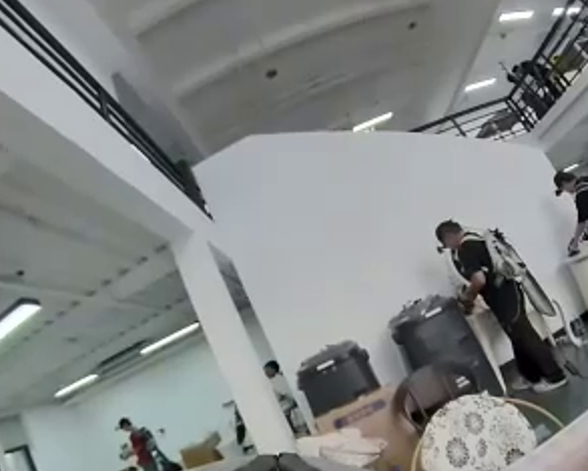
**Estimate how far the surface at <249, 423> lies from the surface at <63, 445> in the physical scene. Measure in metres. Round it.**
4.67 metres

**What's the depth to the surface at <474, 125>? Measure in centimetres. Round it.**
517 centimetres

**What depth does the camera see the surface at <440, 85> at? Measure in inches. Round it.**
249 inches

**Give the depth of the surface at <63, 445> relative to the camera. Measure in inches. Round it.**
139 inches

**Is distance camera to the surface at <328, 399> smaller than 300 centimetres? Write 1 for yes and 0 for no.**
1

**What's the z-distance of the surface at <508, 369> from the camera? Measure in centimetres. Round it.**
240 centimetres

